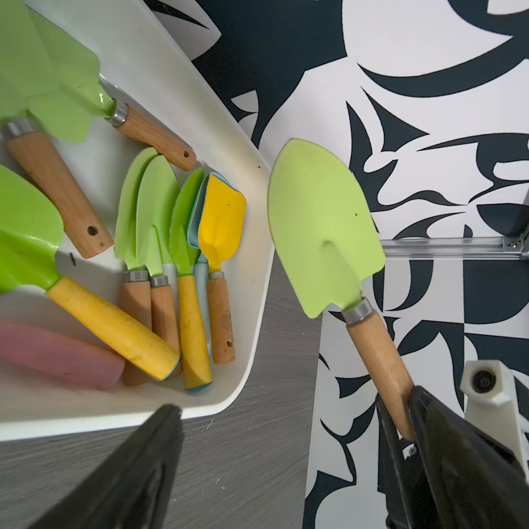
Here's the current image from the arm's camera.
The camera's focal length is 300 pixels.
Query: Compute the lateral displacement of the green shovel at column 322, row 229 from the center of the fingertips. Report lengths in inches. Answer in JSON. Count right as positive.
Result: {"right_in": 0.6}
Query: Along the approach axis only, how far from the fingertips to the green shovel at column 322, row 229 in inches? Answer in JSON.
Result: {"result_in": 4.0}
